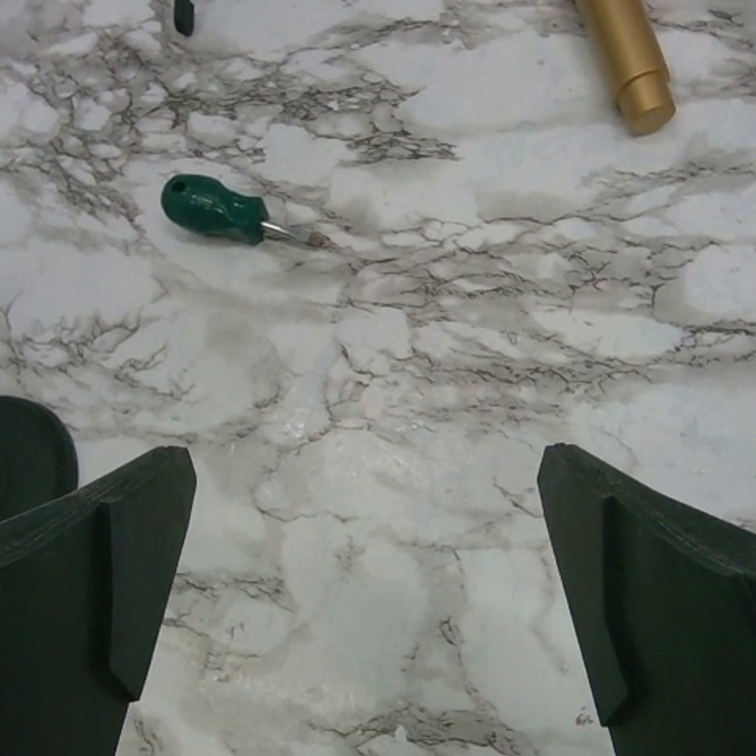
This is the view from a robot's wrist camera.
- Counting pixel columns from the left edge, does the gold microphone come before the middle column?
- no
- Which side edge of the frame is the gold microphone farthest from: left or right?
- left
